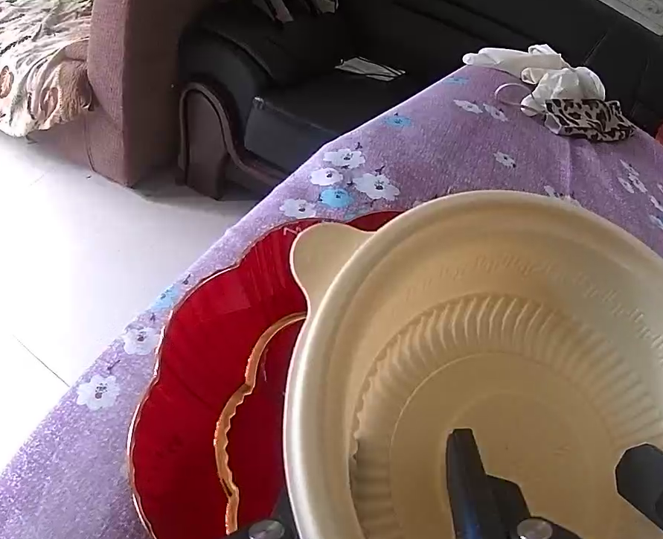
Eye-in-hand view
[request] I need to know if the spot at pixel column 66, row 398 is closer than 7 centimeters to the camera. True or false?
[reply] False.
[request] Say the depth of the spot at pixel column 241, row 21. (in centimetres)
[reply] Roughly 106.3 centimeters.
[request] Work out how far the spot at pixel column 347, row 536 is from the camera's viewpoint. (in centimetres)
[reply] Roughly 7.0 centimeters.
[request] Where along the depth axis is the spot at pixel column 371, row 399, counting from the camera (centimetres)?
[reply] Roughly 11.8 centimeters.
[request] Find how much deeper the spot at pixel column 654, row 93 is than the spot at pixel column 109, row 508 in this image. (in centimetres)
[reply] Roughly 93.0 centimeters.
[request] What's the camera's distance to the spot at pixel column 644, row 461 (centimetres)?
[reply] Roughly 10.3 centimeters.
